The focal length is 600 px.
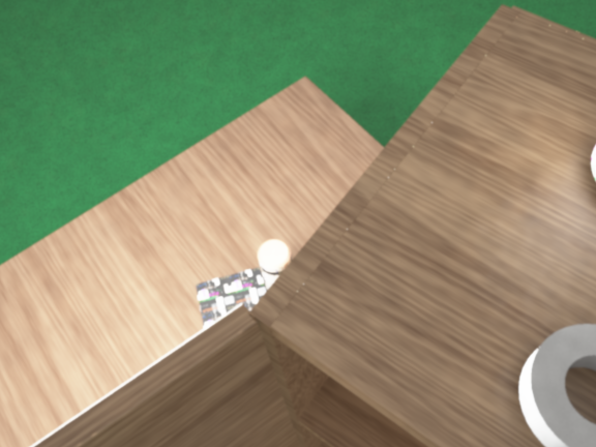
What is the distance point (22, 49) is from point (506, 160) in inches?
100.76

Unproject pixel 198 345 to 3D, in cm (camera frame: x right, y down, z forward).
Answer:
(-5.1, 6.2, 30.8)

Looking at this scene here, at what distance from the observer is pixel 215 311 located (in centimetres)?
102.7

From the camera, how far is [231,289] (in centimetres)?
104.7

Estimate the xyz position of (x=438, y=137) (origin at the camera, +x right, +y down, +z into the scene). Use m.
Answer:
(0.086, -0.053, 0.364)

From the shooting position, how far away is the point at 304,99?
1285 millimetres

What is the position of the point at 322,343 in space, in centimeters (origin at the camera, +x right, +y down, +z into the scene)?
(1.2, 6.1, 30.4)

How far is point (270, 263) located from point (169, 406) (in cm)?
62.4

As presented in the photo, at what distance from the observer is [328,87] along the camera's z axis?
7.414 ft

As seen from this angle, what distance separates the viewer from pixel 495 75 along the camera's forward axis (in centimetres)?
38.6

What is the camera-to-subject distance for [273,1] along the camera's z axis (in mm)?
2520

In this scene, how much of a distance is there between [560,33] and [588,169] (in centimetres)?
11.2

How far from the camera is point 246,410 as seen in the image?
1.365ft

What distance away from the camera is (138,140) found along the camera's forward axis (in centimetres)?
219.0

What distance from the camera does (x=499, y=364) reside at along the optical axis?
293 millimetres
